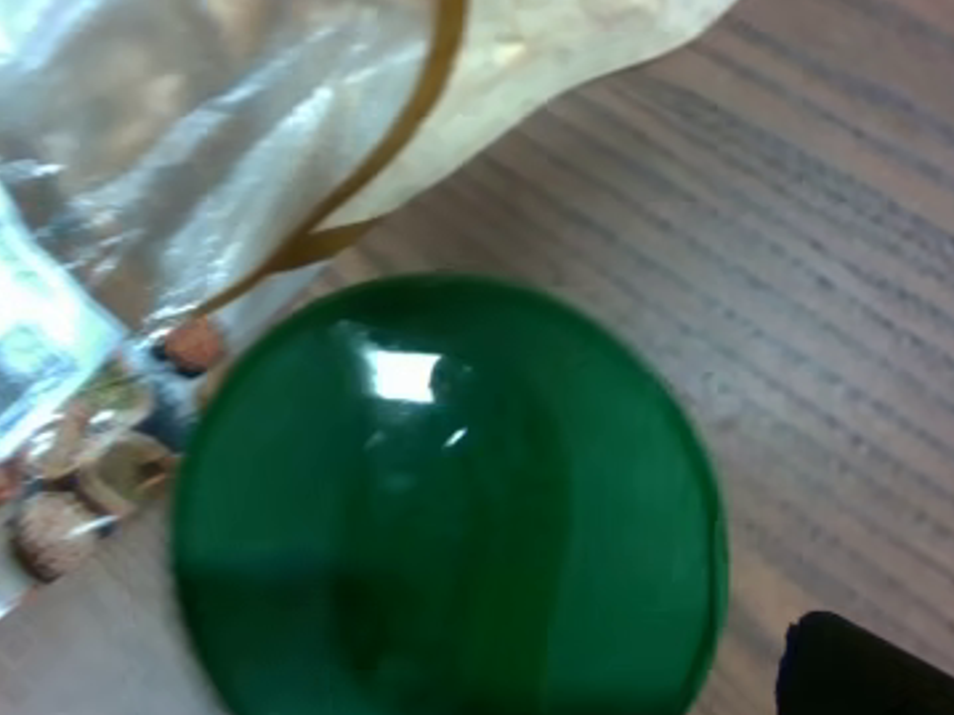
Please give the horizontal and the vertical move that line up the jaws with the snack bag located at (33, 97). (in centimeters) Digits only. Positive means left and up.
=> (6.9, 4.3)
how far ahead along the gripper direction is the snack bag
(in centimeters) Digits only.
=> 10.6
